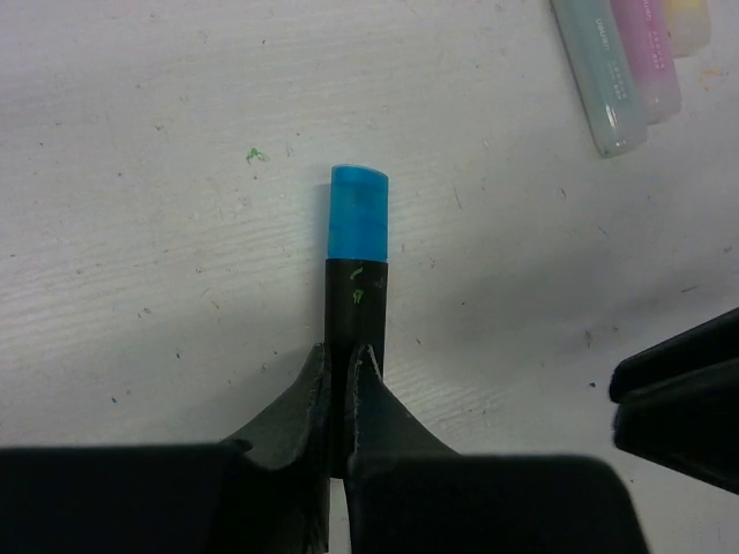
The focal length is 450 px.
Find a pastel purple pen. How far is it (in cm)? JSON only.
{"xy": [652, 54], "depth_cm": 19.9}
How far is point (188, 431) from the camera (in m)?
0.153
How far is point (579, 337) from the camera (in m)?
0.196
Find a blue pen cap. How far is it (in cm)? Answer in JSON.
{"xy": [358, 218], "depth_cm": 15.0}
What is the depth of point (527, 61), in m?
0.196
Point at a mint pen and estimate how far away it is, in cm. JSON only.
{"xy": [609, 95], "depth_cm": 19.3}
